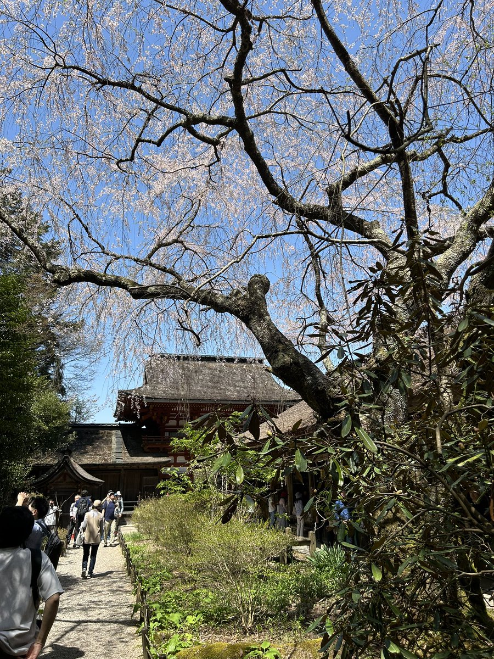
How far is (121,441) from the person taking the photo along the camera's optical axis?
19.9 meters

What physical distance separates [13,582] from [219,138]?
4.83 meters

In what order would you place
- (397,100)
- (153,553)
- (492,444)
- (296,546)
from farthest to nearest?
1. (296,546)
2. (153,553)
3. (397,100)
4. (492,444)

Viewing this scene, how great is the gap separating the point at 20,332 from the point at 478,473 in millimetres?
7383

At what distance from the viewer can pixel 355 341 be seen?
2.50 meters

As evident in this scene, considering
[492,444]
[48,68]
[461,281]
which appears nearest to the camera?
[492,444]

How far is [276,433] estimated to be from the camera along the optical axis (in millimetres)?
2008

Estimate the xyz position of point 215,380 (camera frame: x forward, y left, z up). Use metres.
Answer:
(20.69, 1.34, -2.22)

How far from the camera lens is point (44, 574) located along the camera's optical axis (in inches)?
91.0

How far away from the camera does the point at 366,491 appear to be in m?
2.40

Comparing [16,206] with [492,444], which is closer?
[492,444]

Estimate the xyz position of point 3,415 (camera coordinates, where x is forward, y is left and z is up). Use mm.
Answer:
(7246, 3691, -1311)

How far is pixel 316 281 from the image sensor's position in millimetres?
4969

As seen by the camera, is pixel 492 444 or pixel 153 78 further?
pixel 153 78

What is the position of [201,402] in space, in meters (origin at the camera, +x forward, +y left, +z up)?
(14.33, 1.36, -2.18)

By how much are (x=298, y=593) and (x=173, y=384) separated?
12.5 meters

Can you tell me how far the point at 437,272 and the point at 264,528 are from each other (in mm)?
4801

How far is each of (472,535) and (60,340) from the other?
15.3 metres

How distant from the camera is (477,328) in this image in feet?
6.11

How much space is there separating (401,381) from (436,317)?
0.37 meters

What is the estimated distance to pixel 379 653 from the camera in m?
2.97

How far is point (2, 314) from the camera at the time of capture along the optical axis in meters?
7.13

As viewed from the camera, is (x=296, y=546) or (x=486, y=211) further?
(x=296, y=546)
